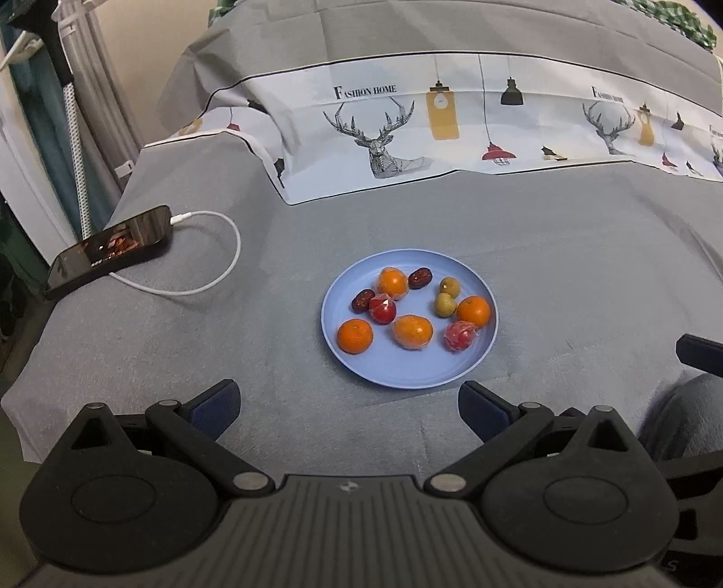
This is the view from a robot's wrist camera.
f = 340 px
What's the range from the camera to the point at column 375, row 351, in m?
About 0.359 metres from the camera.
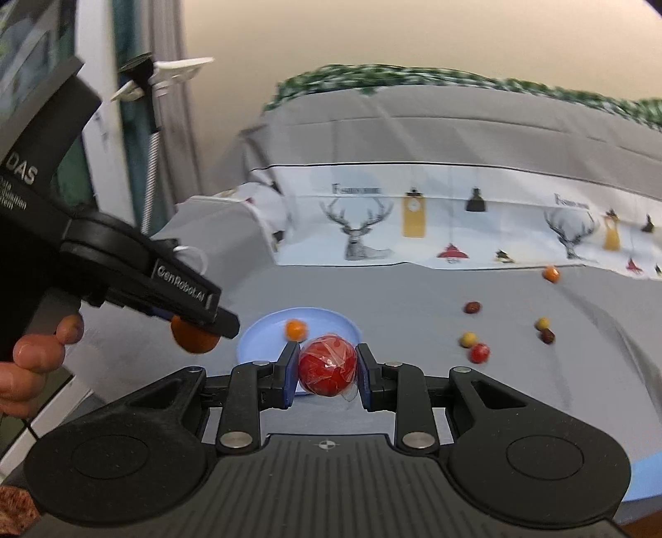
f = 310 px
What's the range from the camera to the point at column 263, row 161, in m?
About 0.846 metres from the camera.
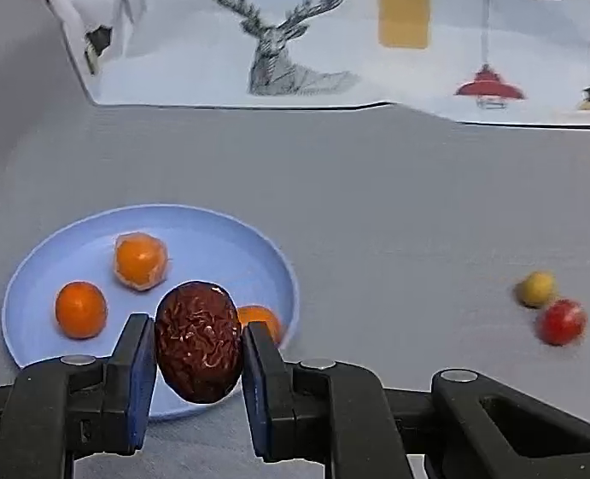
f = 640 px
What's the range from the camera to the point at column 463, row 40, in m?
About 0.708 metres from the camera.
